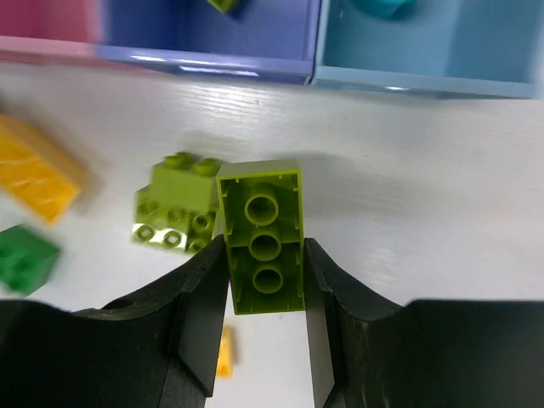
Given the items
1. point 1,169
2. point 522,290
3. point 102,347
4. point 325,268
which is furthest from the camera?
point 522,290

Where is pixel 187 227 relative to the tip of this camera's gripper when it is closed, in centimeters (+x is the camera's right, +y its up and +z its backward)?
(-4.4, 0.5, -3.2)

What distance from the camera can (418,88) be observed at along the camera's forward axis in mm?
109

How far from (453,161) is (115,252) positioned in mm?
214

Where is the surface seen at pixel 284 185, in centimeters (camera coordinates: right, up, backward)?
(0.2, 0.6, -12.7)

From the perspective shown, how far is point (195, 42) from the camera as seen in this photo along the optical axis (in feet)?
0.57

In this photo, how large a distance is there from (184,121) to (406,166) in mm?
129

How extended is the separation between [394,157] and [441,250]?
0.214 ft

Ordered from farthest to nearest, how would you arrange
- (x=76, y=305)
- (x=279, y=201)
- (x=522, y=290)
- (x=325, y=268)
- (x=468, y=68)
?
(x=76, y=305)
(x=522, y=290)
(x=468, y=68)
(x=279, y=201)
(x=325, y=268)

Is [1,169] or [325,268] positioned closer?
[325,268]

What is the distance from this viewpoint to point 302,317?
0.721 feet

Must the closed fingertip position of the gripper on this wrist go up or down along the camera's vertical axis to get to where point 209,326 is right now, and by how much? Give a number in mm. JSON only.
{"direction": "down", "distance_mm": 20}

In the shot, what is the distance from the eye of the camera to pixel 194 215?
180mm

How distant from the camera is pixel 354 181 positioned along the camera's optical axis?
193 mm

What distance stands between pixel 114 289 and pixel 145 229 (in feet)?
0.21

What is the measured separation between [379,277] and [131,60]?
17.6 centimetres

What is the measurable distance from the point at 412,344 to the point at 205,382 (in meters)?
0.08

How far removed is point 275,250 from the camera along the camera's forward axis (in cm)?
12.9

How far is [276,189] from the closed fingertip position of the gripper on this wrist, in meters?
0.03

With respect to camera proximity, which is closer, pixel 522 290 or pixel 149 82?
pixel 149 82

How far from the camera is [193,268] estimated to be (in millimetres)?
103

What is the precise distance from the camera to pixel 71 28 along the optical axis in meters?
0.18

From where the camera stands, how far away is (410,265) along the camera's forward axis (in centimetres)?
20.5

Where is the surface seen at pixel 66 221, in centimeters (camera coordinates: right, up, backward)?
(-13.6, -1.3, -21.0)

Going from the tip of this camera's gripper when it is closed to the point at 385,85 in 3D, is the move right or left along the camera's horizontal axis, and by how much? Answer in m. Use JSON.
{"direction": "right", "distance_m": 0.041}

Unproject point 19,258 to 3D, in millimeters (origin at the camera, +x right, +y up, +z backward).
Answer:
(-157, -35, -199)
